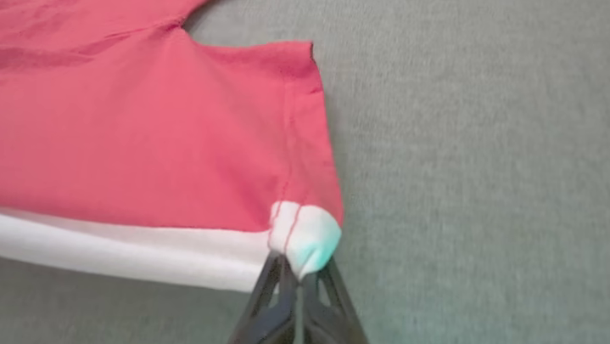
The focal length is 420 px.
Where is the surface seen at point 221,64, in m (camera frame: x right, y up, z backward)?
(-0.045, 0.057, -0.232)

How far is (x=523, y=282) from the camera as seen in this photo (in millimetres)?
158

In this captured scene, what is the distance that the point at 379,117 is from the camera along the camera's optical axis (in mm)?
209

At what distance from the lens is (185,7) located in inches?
10.62

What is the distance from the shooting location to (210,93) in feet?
0.66

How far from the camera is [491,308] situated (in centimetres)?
15.3

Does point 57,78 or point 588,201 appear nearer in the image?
point 588,201

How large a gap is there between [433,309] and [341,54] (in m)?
0.15

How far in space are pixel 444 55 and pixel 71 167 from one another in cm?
19.5

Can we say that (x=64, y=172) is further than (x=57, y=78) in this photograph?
No

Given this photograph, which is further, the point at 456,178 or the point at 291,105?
the point at 291,105

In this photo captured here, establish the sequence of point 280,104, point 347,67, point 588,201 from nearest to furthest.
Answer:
point 588,201 → point 280,104 → point 347,67

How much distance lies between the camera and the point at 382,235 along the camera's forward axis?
173mm

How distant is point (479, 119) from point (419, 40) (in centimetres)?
6.3

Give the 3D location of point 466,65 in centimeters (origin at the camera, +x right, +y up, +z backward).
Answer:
(8.3, 5.4, -22.6)

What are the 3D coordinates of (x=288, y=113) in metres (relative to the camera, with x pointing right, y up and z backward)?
(-0.008, 0.028, -0.205)

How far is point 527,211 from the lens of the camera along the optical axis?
17.5 centimetres

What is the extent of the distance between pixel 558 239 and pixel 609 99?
0.09 m

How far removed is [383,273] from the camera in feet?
0.54

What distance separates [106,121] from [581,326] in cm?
22.1

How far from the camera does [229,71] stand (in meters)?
0.23

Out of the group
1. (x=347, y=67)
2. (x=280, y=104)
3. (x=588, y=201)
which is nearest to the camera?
(x=588, y=201)

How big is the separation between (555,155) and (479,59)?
0.07 meters
